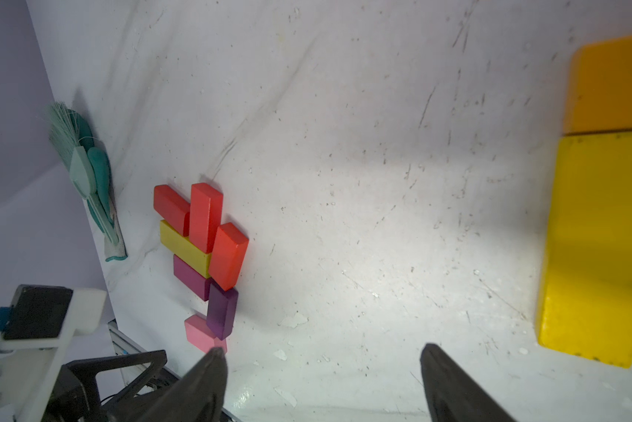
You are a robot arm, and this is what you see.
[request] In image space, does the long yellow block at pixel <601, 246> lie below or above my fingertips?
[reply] above
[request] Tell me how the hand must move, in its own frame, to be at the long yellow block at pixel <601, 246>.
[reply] 11.2 centimeters right, 3.3 centimeters up, 2.3 centimeters forward
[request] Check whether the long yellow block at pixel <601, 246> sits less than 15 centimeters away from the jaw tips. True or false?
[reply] true
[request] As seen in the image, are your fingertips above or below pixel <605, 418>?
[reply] above
